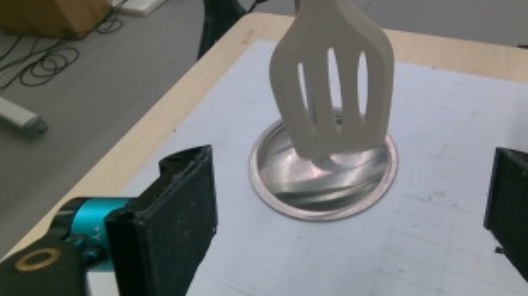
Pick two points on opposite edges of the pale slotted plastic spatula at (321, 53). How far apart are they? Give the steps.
Real size ≈ 8.5 cm
Opposite edges: (273, 53), (392, 53)
Apparent size = 392 - 273 = 119 px
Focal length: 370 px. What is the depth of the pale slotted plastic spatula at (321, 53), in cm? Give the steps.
Distance = focal length · real size / apparent size = 370 · 8.5 / 119 = 26.4 cm
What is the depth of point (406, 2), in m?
1.786
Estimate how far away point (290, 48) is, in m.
0.257
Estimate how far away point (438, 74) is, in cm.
44.9
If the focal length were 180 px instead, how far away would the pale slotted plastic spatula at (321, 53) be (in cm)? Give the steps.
Distance = focal length · real size / apparent size = 180 · 8.5 / 119 = 12.9 cm
